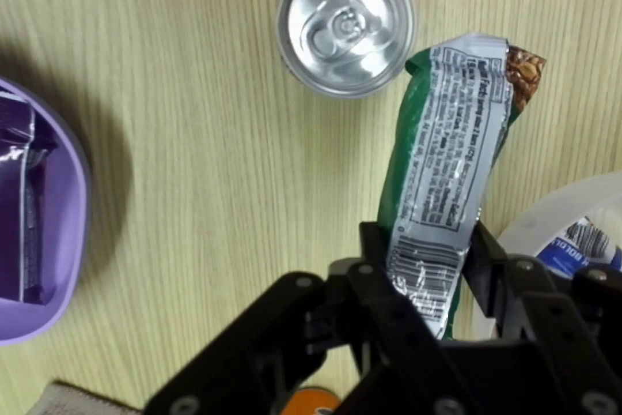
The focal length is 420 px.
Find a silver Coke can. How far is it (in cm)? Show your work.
Location: (346, 42)
Edges: (280, 49), (410, 49)
Apparent span = 410 - 280 = 130 px
Real span ≈ 5.1 cm
Depth = focal length × real span / apparent span = 420 × 5.1 / 130 = 16.5 cm
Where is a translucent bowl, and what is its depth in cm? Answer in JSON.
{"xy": [539, 210], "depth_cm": 25.4}
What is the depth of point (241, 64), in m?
0.26
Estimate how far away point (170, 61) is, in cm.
25.6
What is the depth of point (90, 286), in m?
0.30
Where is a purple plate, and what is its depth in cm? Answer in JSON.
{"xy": [79, 230], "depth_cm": 25.7}
